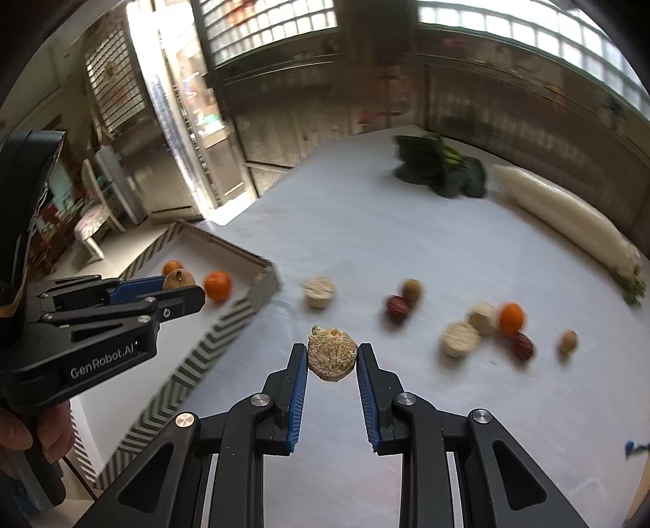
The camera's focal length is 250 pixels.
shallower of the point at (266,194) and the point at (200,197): The point at (266,194)
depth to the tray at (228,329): 21.7 centimeters
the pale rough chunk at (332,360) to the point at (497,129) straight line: 58.5 centimeters
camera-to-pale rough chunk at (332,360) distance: 11.4 centimeters
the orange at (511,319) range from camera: 17.8 centimeters
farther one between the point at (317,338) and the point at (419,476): The point at (317,338)
